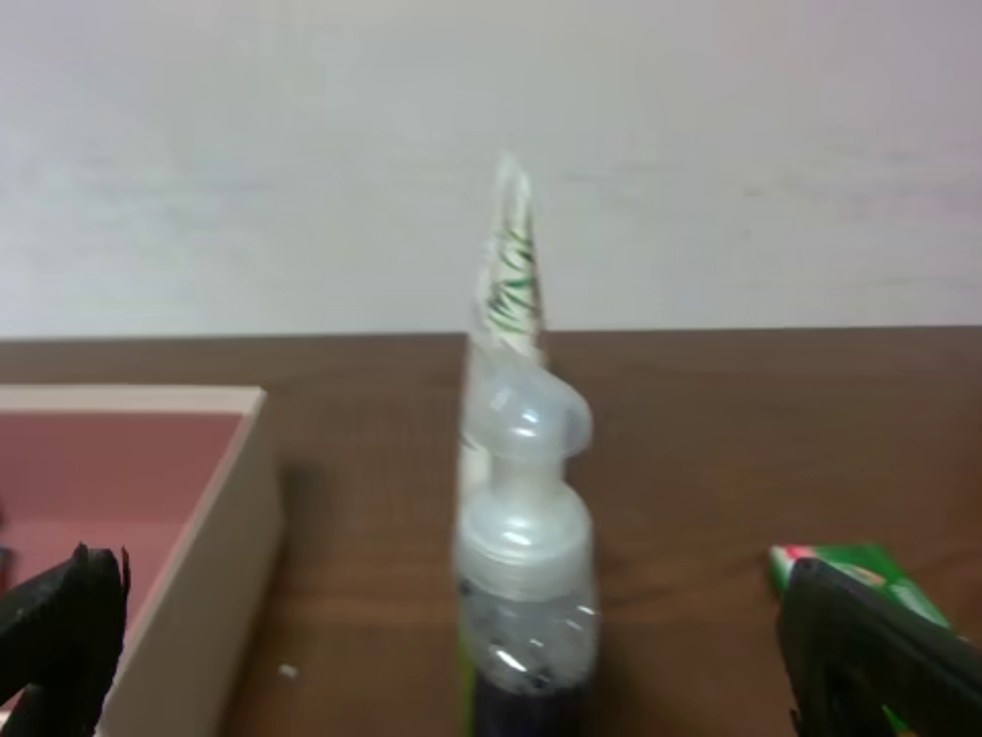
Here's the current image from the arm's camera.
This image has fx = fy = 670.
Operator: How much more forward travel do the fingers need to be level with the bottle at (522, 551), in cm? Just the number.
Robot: 7.8
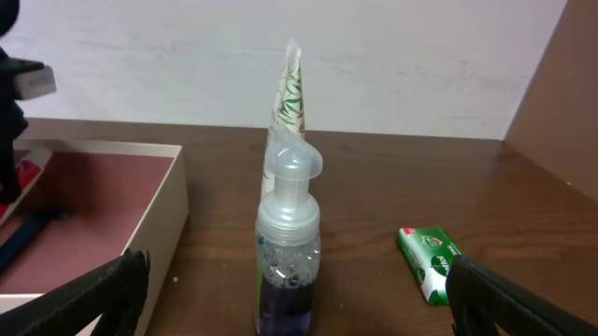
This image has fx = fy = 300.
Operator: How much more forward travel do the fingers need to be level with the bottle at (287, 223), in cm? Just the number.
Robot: 8.1
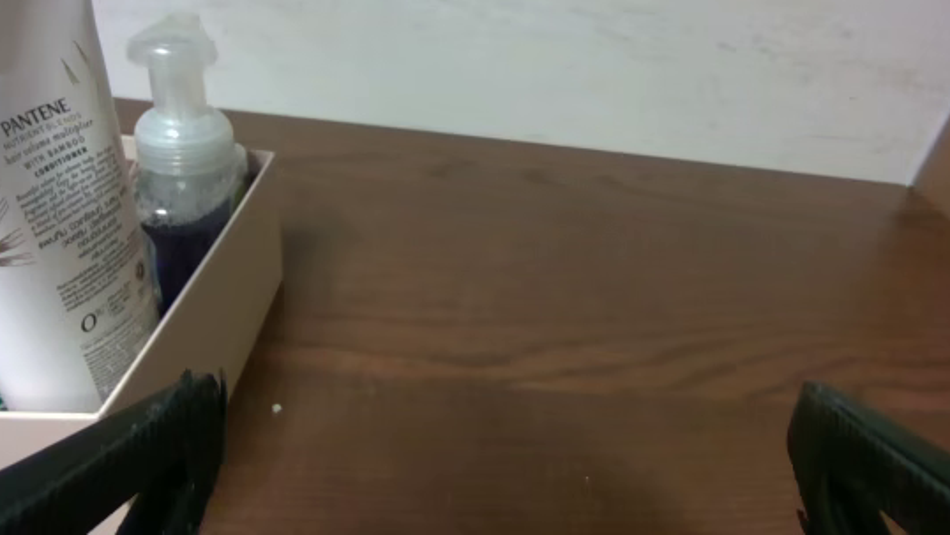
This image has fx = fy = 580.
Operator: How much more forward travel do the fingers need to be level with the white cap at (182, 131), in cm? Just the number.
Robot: 17.4
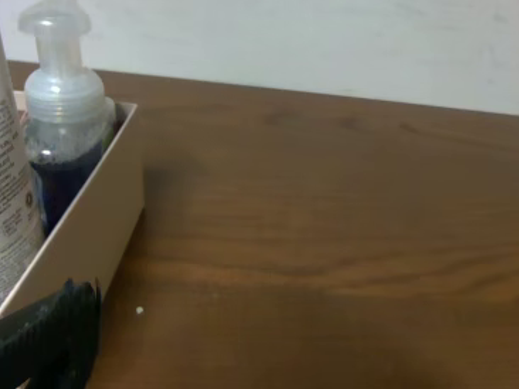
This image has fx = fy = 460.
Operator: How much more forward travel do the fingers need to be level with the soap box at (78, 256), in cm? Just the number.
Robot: 12.5
